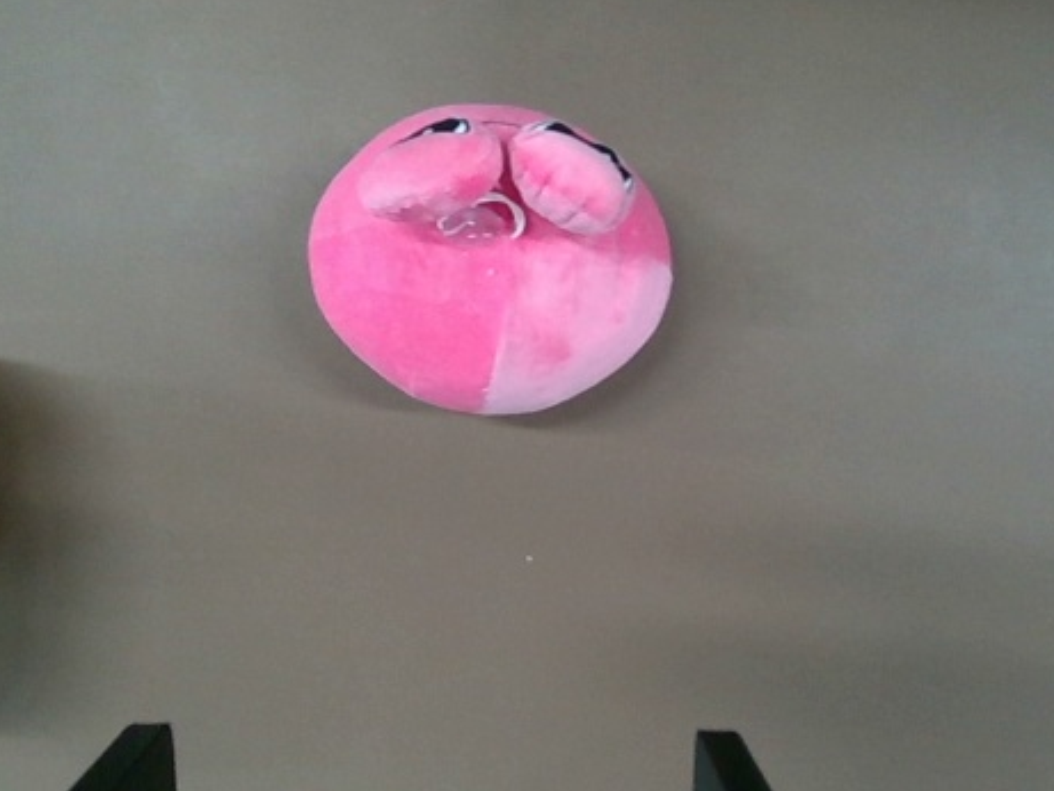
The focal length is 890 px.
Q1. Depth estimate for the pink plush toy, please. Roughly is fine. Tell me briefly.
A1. 41 centimeters from the camera.

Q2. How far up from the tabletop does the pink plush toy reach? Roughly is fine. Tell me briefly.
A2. It stands 17 centimeters high.

